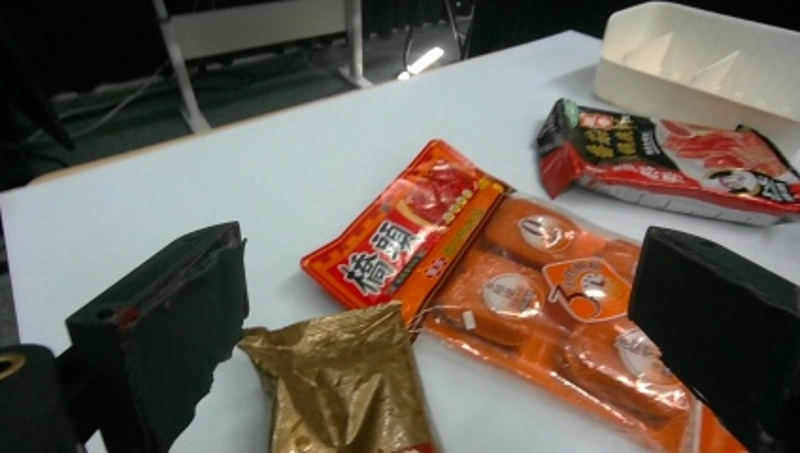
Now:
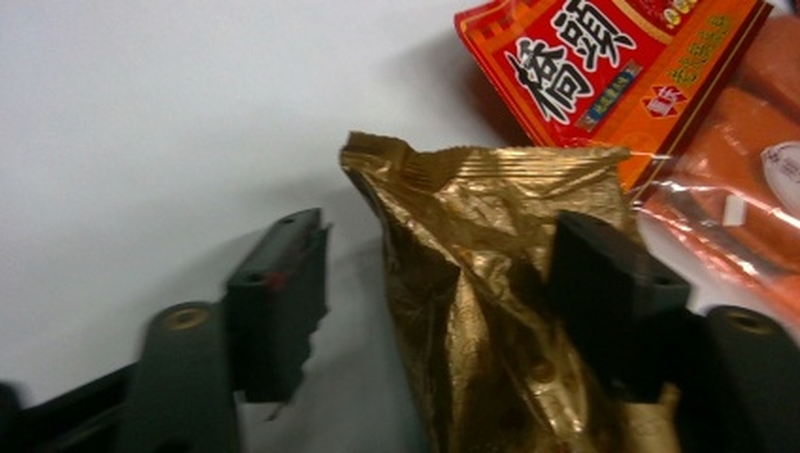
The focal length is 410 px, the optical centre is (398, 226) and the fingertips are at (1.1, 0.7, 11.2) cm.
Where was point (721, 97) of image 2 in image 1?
[466, 257]
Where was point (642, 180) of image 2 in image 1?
[417, 314]
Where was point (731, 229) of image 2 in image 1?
[471, 330]
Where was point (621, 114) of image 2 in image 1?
[410, 280]
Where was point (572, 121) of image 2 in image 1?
[382, 291]
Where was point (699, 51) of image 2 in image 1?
[462, 233]
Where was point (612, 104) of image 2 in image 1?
[406, 276]
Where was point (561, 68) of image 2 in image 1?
[376, 264]
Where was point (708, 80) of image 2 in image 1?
[460, 250]
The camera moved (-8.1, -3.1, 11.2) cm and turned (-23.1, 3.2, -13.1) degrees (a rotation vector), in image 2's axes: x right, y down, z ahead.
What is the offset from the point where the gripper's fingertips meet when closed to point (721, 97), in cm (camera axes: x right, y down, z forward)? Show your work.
In image 1: (466, 257)
Lens distortion: small
Without the rotation = (466, 257) rotated by (23.1, -3.2, 13.1) degrees = (456, 102)
Parallax in x = 456 - 721 = -265 px
Pixels from centre = 456 - 398 = 58 px
Depth = (focal length * move right - pixels from centre * move ahead) / parallax = (410 * (-8.1) - 58 * 11.2) / (-265) = (-3321 - 649.6) / (-265) = -3970.6 / (-265) = 15.0 cm
Right of the camera: about 12.0 cm
Down from the camera: about -4.8 cm
From the fingertips = (right, down, depth) - fingertips = (12.0, -4.8, 15.0) - (1.1, 0.7, 11.2) = (10.9, -5.5, 3.8) cm
Between the fingers? no
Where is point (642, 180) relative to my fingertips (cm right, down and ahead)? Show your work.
In image 1: (417, 314)
Lens distortion: small
Without the rotation = (417, 314) rotated by (23.1, -3.2, 13.1) degrees = (393, 147)
Parallax in x = 393 - 642 = -249 px
Pixels from centre = 393 - 398 = -5 px
Depth = (focal length * move right - pixels from centre * move ahead) / parallax = (410 * (-8.1) - (-5) * 11.2) / (-249) = (-3321 - (-56)) / (-249) = -3265 / (-249) = 13.1 cm
Right of the camera = (x - centre x) * depth / focal length = (642 - 398) * 13.1 / 410 = 7.8 cm
Down from the camera = (y - centre y) * depth / focal length = (180 - 226) * 13.1 / 410 = -1.5 cm
From the fingertips = (right, down, depth) - fingertips = (7.8, -1.5, 13.1) - (1.1, 0.7, 11.2) = (6.7, -2.2, 1.9) cm
Between the fingers? no
